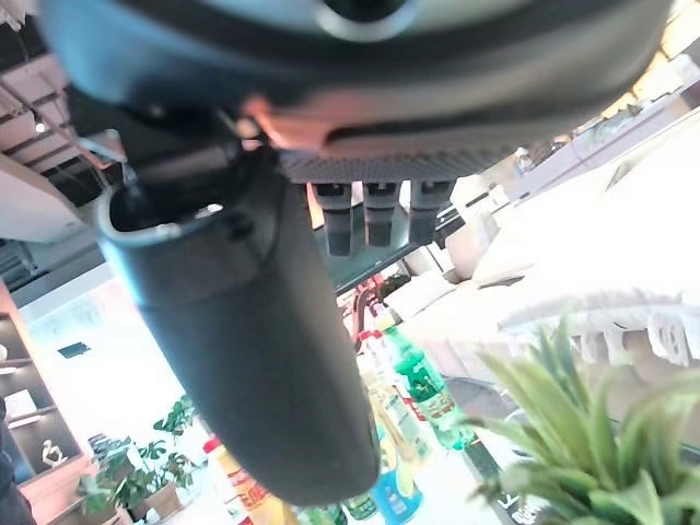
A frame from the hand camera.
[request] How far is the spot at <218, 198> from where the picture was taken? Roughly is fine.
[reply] 6 centimeters
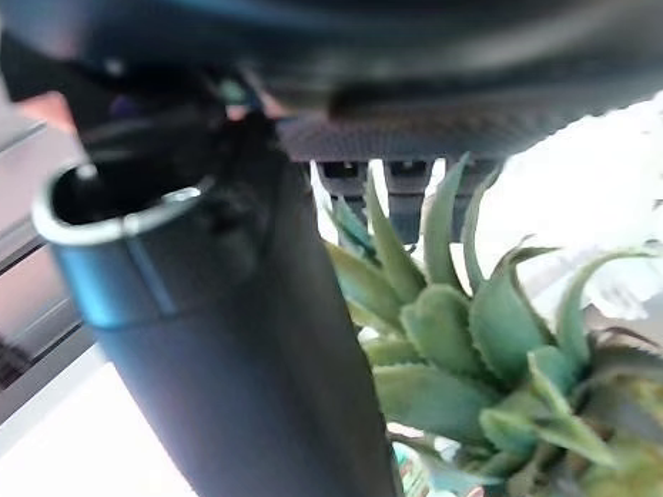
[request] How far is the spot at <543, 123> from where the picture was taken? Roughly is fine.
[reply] 6 centimeters
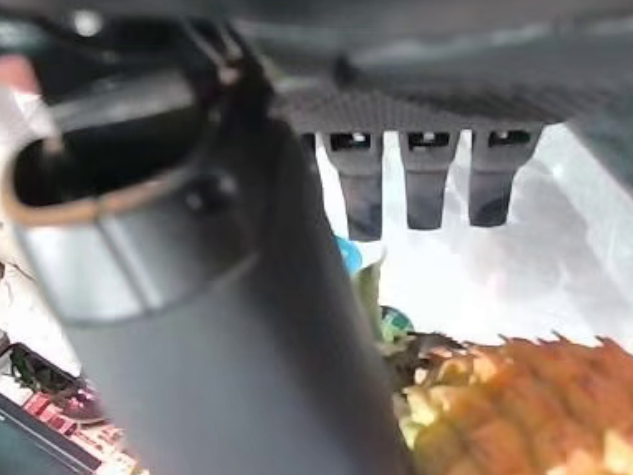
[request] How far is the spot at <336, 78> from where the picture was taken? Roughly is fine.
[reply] 6 centimeters
